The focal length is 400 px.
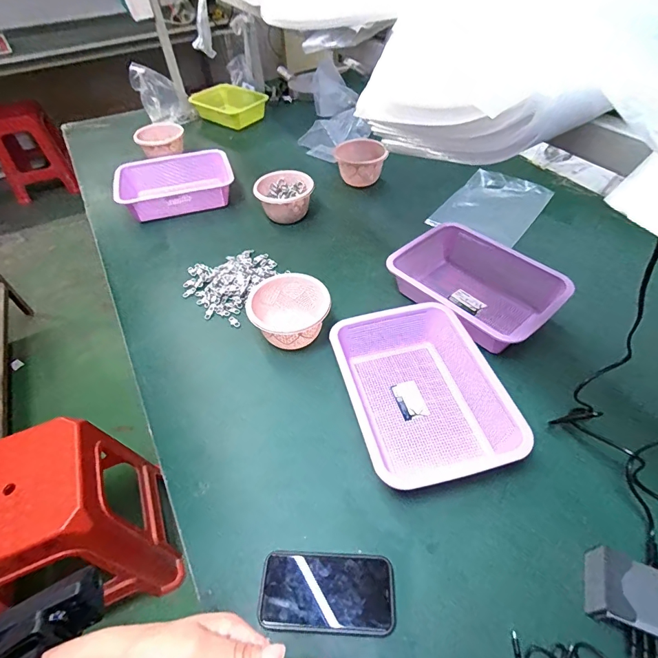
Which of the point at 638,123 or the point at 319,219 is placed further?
the point at 319,219

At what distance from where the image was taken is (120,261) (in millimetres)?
908

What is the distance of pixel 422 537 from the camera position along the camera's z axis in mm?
516

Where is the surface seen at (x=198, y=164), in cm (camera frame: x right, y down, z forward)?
(-34.3, -43.4, 104.8)

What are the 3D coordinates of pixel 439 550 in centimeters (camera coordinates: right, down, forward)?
(14.0, 28.1, 50.5)

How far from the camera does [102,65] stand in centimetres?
158.0

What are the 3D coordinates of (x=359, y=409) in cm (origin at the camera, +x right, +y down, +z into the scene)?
(4.4, 11.5, 57.3)

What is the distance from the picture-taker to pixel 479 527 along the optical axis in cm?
52.6

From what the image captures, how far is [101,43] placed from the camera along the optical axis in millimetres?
1470

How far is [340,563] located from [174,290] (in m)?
0.61

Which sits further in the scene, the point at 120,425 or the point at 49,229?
the point at 49,229

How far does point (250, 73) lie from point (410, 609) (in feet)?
5.38

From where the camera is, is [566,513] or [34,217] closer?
[566,513]

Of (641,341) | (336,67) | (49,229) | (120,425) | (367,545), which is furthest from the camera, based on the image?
(49,229)

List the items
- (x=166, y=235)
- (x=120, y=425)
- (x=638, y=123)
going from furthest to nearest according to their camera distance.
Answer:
(x=120, y=425) → (x=166, y=235) → (x=638, y=123)

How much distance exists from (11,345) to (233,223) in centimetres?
118.3

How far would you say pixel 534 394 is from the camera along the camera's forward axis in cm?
65.9

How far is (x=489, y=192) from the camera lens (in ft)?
3.40

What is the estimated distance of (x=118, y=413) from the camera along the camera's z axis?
55.57 inches

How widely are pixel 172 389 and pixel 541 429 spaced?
0.60 meters

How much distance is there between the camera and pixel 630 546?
497mm

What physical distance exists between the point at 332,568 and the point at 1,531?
2.201 ft

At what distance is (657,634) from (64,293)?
2.02 meters
